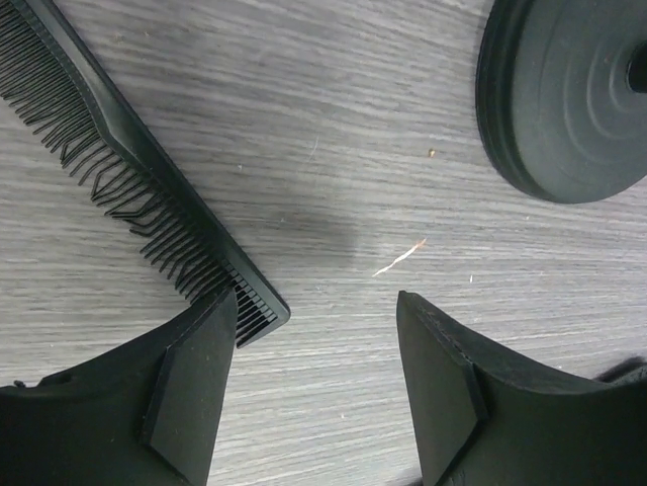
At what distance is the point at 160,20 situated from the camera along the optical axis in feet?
0.373

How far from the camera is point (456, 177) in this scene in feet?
0.559

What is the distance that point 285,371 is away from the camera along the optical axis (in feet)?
0.581

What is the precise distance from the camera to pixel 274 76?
0.426 ft

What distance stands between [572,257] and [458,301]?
68mm

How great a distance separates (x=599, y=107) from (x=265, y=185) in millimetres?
125

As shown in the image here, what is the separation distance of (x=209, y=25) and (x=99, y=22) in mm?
27

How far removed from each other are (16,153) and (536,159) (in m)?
0.166

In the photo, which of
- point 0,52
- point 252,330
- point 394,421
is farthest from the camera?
point 394,421

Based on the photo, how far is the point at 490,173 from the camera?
176 mm

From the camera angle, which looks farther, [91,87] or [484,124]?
[484,124]

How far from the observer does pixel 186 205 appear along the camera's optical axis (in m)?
0.132

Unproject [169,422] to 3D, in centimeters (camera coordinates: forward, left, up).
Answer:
(8.4, 3.0, -3.5)

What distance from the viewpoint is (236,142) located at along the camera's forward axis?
0.133 m

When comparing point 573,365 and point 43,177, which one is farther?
point 573,365

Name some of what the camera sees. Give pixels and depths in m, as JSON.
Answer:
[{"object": "long black comb", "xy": [95, 131], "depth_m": 0.116}]

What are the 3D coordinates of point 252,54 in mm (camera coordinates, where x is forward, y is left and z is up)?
(125, 21, 54)

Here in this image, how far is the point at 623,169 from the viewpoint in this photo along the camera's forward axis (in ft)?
0.585
